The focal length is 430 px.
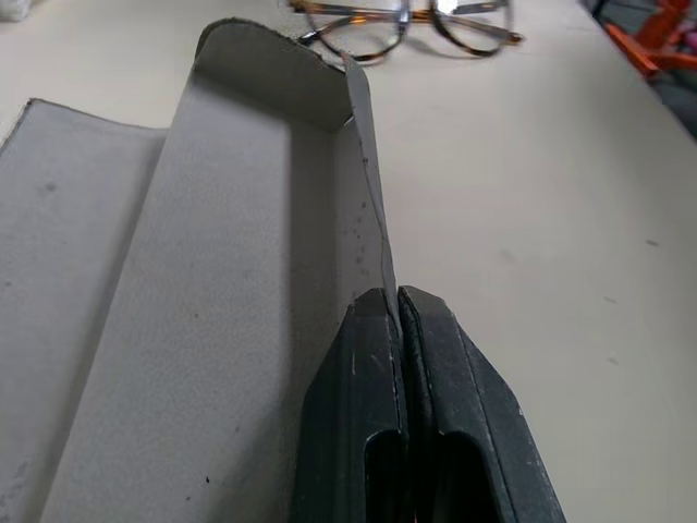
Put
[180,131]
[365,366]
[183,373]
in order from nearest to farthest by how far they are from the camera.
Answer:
[365,366]
[183,373]
[180,131]

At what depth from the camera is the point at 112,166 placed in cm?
14.6

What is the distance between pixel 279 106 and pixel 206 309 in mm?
97

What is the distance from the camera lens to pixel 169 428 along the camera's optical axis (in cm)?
8.4

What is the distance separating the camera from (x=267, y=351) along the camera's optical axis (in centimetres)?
10.1

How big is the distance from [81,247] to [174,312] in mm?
42

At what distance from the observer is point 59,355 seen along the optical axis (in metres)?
0.096

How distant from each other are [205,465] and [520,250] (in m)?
0.120

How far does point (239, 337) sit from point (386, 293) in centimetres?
3.6

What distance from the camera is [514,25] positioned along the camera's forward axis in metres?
0.256

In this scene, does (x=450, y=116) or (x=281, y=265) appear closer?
(x=281, y=265)

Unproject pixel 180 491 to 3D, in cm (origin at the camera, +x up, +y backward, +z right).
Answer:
(-4.2, -7.8, -3.1)

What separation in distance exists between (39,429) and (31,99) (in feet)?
0.413

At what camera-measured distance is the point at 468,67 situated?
221 mm

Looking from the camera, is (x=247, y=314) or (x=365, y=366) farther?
(x=247, y=314)

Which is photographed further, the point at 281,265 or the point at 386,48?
the point at 386,48

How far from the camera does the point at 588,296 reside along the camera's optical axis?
0.469 ft

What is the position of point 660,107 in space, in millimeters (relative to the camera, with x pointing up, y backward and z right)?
(83, -225, 166)

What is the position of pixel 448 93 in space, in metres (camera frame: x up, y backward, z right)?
(0.081, -0.203, 0.047)

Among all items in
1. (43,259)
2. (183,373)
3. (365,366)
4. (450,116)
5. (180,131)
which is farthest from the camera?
(450,116)

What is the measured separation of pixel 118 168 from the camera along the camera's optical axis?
0.145 metres

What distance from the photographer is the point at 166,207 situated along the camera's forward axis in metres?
0.125
